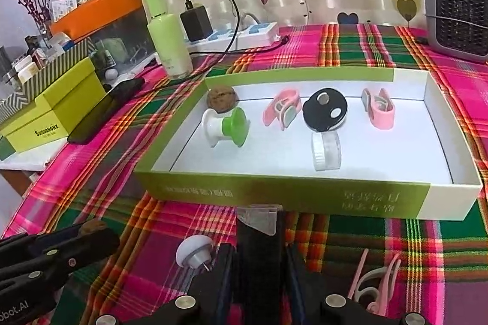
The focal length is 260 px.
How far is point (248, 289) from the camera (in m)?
0.10
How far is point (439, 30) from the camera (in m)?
0.27
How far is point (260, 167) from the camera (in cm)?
21.2
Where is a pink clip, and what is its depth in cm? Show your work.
Position in the image: (285, 105)
Opposite edges: (271, 100), (294, 118)
Span in the image = √((294 − 271)² + (118 − 100)²) = 29 px
Actual span ≈ 2.8 cm
Distance = focal length × actual span / span in the image = 260 × 2.8 / 29 = 25.1 cm
